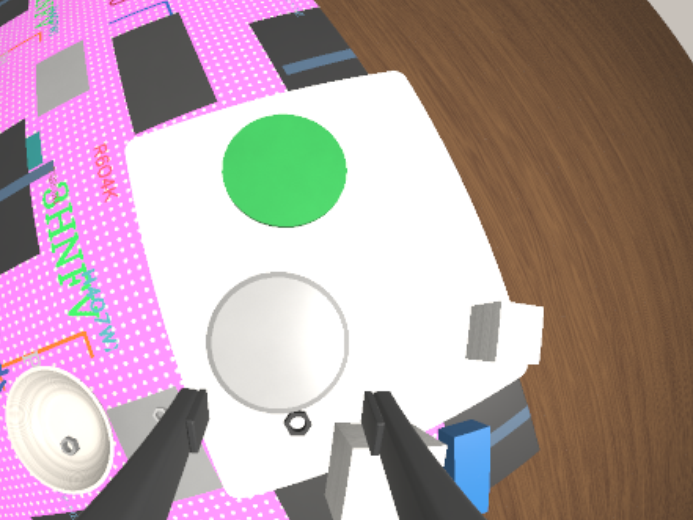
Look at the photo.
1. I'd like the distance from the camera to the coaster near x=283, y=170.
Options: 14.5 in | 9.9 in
9.9 in
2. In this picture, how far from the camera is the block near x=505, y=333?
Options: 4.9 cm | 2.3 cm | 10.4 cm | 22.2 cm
22.2 cm
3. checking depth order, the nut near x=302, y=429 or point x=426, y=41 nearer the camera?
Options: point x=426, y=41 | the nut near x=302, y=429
the nut near x=302, y=429
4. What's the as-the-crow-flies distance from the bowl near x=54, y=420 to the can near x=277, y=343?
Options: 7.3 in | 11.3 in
7.3 in
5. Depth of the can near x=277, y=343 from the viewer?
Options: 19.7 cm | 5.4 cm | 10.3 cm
19.7 cm
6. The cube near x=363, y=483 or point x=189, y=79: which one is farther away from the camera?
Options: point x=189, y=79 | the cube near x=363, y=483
point x=189, y=79
